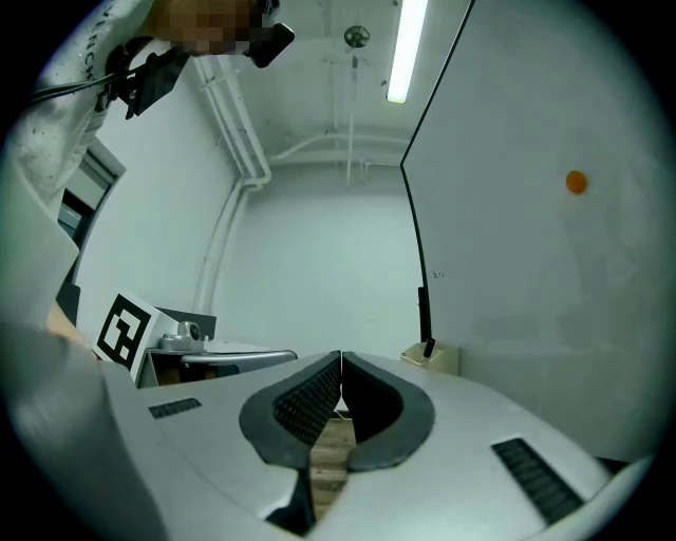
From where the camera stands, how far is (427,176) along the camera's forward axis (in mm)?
460

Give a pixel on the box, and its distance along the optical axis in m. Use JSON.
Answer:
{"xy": [435, 359], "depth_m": 0.293}

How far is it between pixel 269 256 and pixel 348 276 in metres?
0.941

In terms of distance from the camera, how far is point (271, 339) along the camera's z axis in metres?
1.547

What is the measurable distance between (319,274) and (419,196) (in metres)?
1.364

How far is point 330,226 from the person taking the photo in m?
1.894

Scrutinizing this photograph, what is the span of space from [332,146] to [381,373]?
8.411ft

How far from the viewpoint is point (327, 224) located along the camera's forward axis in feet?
6.235

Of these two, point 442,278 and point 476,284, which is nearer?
point 476,284

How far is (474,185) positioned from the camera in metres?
0.276

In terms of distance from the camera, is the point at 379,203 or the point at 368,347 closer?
the point at 368,347

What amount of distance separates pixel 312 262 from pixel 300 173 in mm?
1418

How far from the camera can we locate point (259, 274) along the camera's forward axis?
172.6 centimetres

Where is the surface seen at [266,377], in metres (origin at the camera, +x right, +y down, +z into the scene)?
(-0.036, 0.054, 0.066)

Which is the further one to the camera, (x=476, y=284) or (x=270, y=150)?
(x=270, y=150)

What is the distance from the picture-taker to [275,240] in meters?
1.838

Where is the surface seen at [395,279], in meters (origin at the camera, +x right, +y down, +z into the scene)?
(0.630, 0.119, 1.737)

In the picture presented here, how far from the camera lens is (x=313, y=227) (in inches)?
74.30
